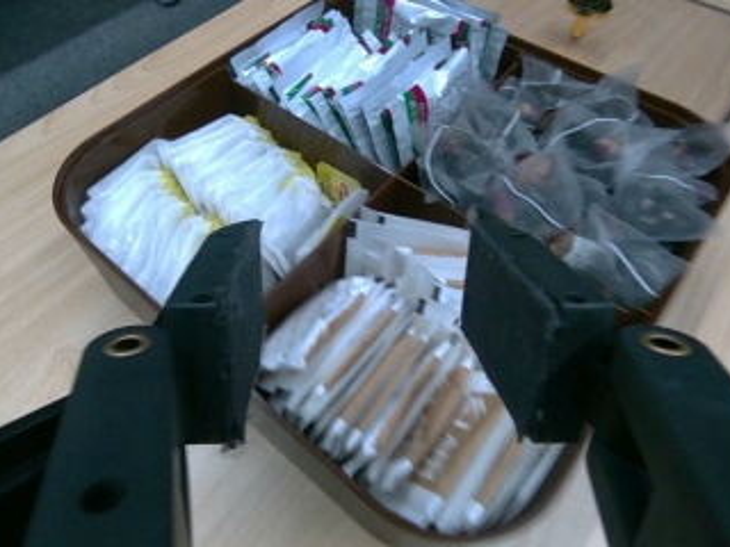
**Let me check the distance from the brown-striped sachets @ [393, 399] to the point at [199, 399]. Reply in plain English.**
The brown-striped sachets @ [393, 399] and the point at [199, 399] sit about 0.114m from each other.

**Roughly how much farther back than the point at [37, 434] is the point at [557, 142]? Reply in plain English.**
From the viewpoint, the point at [557, 142] is farther than the point at [37, 434] by approximately 0.190m.

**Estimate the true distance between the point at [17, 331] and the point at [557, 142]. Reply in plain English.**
Between the point at [17, 331] and the point at [557, 142], the distance is 0.295m.

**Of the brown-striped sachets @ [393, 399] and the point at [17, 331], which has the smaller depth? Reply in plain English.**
Of the point at [17, 331] and the brown-striped sachets @ [393, 399], the one nearer the lens is the brown-striped sachets @ [393, 399].

